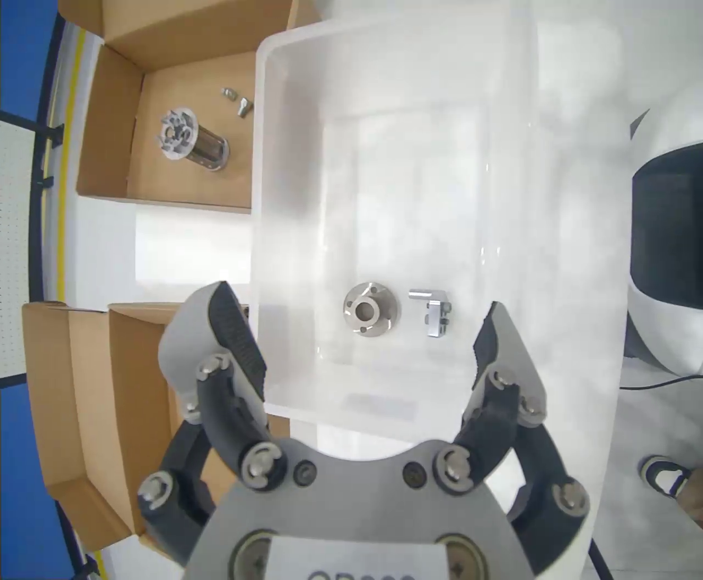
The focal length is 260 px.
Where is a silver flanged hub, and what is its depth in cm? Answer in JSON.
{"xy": [369, 307], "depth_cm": 25.9}
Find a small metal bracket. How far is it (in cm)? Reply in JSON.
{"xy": [438, 302], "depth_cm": 23.6}
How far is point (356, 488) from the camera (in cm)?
5.7
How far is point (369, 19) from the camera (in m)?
0.185
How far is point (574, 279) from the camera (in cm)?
21.4
